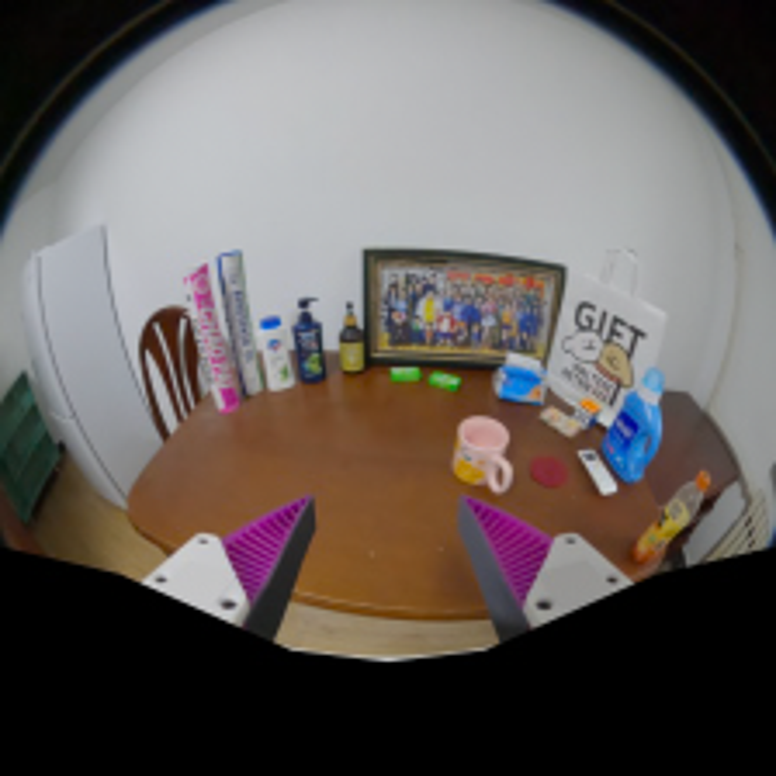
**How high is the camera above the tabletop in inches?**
17.8 in

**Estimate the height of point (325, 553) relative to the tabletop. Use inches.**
0.0 in

